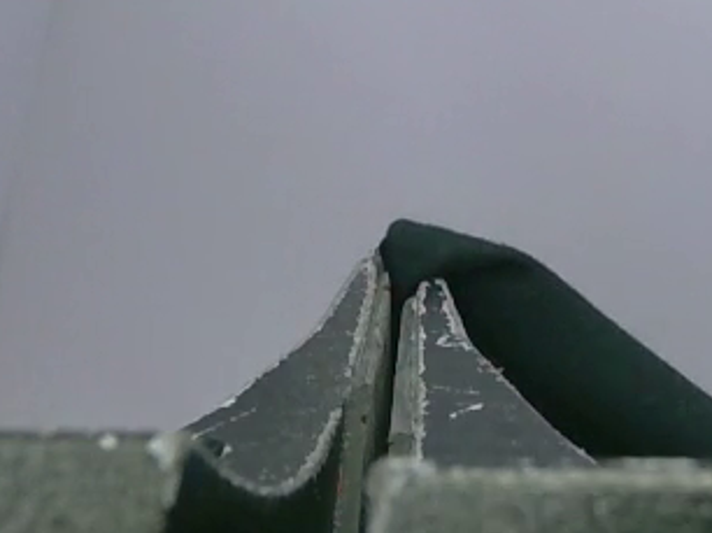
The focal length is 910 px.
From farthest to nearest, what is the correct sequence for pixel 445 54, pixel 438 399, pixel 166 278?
1. pixel 166 278
2. pixel 445 54
3. pixel 438 399

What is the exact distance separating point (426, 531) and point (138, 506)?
0.46 inches

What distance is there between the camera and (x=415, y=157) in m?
0.602

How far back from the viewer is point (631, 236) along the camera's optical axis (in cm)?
55.0

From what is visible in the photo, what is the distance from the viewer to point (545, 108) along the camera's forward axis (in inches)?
21.52

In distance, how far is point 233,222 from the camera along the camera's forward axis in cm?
69.1

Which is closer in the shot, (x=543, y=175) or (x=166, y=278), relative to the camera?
(x=543, y=175)

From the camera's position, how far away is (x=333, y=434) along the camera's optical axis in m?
0.082

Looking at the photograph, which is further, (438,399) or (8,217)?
(8,217)

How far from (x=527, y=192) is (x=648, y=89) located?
101 mm

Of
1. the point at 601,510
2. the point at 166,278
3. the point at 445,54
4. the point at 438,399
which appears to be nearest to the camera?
the point at 601,510

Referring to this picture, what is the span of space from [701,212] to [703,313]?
0.215 ft

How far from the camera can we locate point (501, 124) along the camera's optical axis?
56.3 cm

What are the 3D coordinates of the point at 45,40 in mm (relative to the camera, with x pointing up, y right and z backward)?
(163, -223, -663)

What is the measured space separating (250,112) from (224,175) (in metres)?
0.056

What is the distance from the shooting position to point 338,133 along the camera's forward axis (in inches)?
24.58

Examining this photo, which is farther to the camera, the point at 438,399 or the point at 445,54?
the point at 445,54

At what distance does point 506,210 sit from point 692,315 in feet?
0.436

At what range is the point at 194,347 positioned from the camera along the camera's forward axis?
0.750 metres

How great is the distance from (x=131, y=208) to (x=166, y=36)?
142mm

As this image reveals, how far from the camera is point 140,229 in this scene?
71.5cm

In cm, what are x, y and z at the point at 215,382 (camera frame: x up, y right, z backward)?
(-9.2, -11.1, -75.8)

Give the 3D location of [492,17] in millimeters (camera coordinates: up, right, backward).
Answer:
(151, 82, -537)
